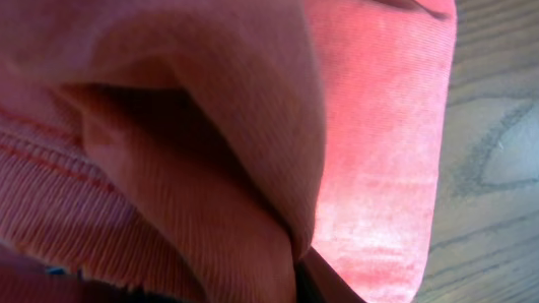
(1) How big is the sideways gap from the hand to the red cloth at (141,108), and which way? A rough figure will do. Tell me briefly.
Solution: 1 in left, approximately.
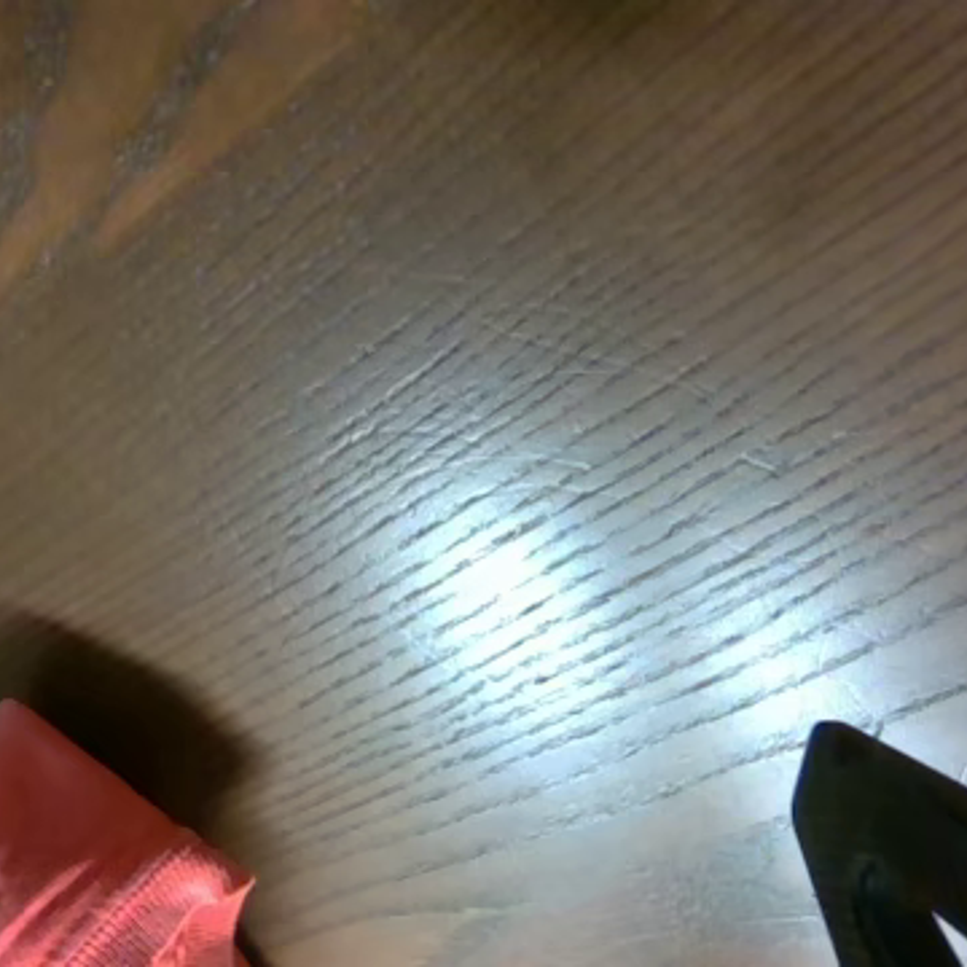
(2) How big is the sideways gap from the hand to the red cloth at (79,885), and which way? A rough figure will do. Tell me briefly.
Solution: 2 in left, approximately.
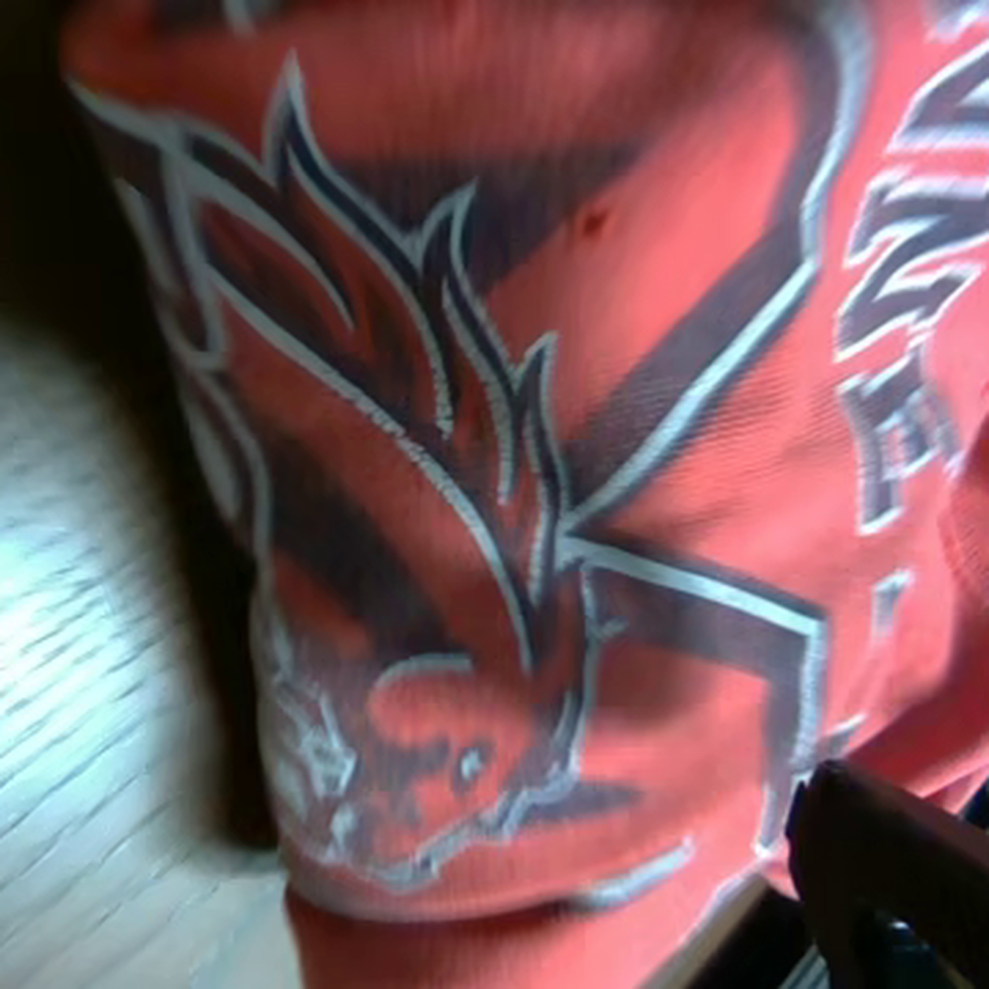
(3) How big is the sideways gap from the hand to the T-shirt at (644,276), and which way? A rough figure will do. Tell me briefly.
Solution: 1 in right, approximately.
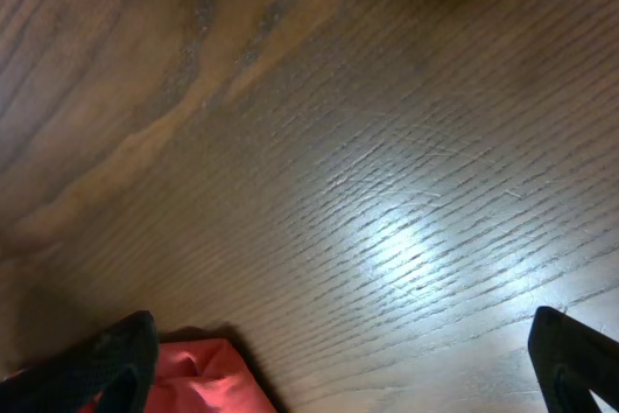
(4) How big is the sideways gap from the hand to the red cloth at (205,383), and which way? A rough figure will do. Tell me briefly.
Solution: 3 in left, approximately.
